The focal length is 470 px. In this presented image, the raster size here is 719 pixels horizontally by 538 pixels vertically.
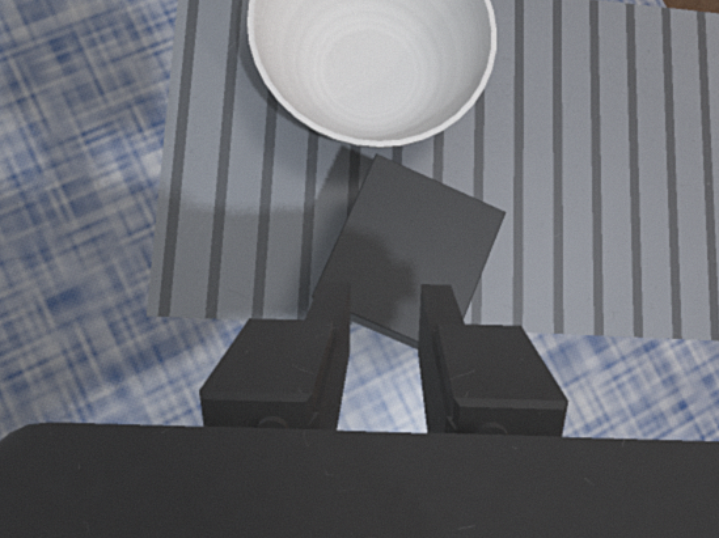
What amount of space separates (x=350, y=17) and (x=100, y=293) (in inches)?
9.29

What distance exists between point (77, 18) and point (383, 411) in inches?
12.36

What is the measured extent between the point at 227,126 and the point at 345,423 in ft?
0.659

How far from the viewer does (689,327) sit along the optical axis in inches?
11.85

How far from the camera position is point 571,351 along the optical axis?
0.967 feet

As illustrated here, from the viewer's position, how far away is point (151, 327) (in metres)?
0.283

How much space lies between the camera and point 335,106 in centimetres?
30.5

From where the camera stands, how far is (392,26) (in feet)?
1.035

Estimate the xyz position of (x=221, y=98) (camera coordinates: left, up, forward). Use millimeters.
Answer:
(88, 108, 306)

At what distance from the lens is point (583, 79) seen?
0.323m

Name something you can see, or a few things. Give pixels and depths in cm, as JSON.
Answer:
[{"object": "bowl", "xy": [373, 50], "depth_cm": 31.3}, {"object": "box", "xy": [409, 248], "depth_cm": 22.9}]

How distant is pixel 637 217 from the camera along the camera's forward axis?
1.018ft

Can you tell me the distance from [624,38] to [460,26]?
0.131m

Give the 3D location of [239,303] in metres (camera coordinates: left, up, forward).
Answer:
(0.073, -0.021, 0.288)

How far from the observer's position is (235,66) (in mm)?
310
